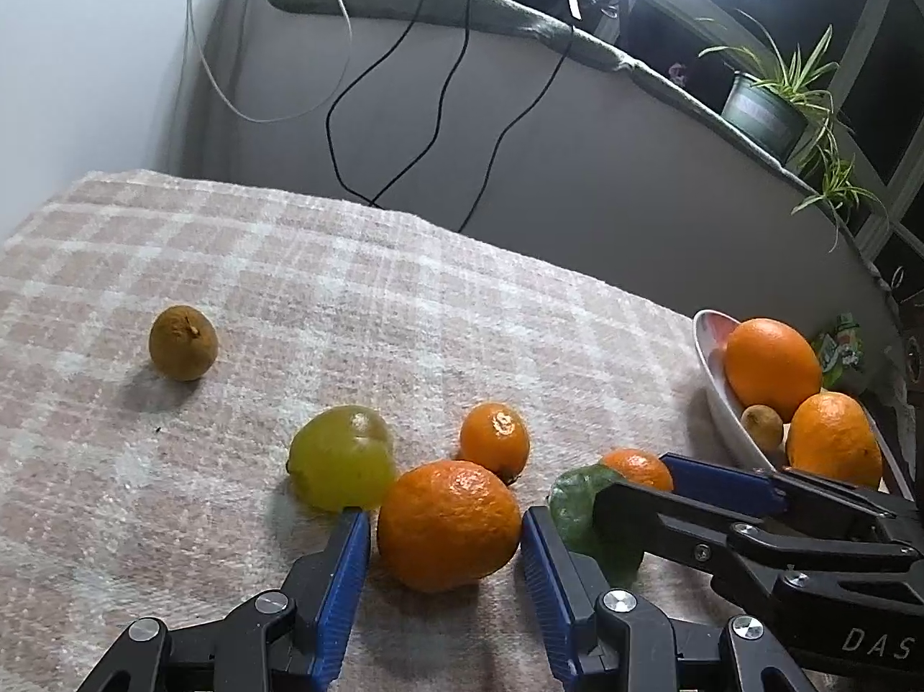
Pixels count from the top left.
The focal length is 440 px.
- If we keep only the pixel columns to the left of the brown fruit at (x=185, y=343)'s center, is the green fruit at (x=340, y=463)'s center kept?
- No
- Is a small rightward camera yaw a good way to centre the brown fruit at (x=185, y=343)?
- No
